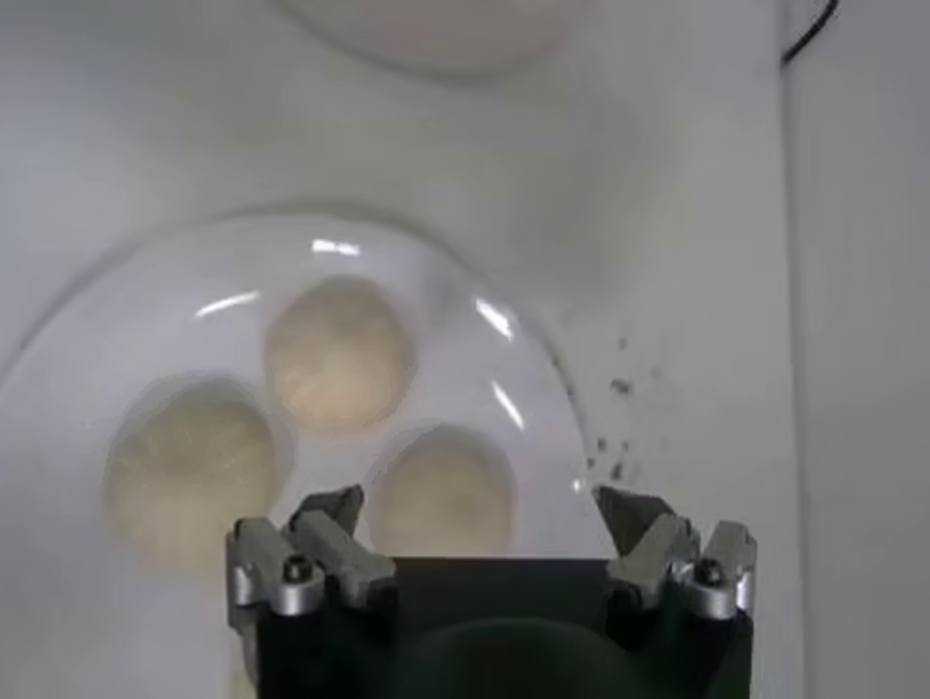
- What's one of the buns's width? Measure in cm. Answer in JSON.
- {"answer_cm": 7.9}
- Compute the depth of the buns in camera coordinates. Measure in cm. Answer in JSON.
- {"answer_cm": 34.4}
